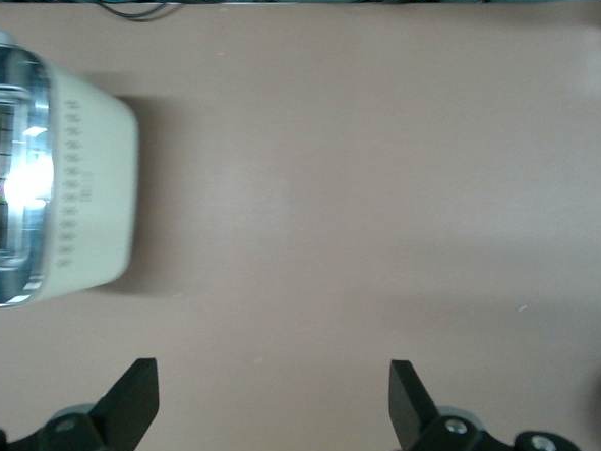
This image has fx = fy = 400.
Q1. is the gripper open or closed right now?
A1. it's open

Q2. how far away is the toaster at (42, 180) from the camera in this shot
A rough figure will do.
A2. Approx. 36 cm

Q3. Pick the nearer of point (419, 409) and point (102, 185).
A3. Point (419, 409)

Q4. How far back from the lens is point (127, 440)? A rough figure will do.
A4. Approx. 12 cm

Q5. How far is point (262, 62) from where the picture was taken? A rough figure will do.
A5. Approx. 51 cm

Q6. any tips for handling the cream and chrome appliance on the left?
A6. grip it gently by its cream body and avoid scratching the shiny metal part.

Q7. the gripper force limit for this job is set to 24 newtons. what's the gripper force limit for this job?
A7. 24 newtons

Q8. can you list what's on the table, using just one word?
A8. toaster

